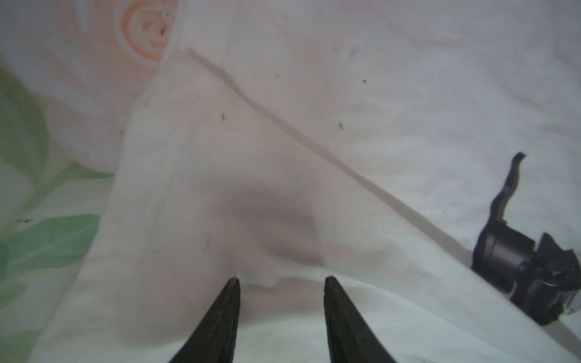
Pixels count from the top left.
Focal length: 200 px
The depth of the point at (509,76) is 11.8 centimeters.
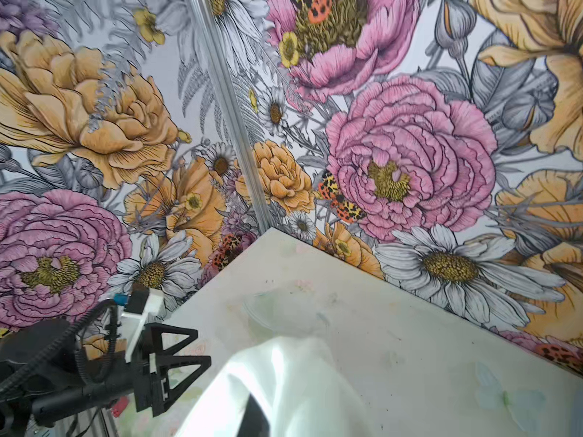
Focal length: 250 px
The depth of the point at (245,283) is 79.4 centimeters.
